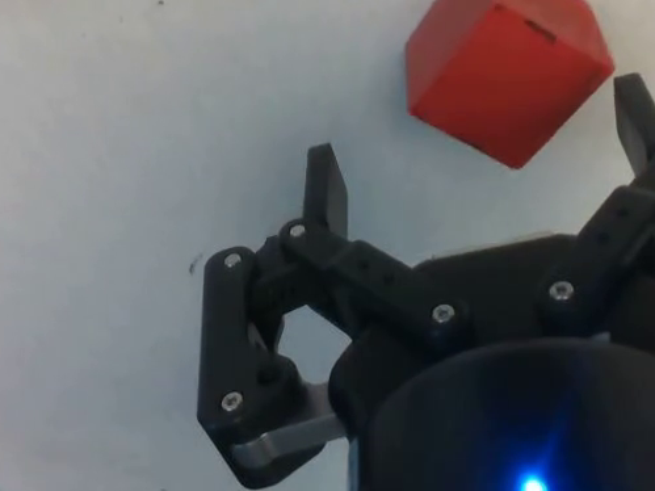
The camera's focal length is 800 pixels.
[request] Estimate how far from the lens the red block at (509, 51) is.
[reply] That's 24.9 cm.
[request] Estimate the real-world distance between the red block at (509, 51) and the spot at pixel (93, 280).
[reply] About 24.8 cm apart.
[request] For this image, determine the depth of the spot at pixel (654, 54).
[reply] Close to 30.1 cm.
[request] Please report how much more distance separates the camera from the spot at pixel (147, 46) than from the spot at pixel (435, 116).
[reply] 4.8 cm more distance.
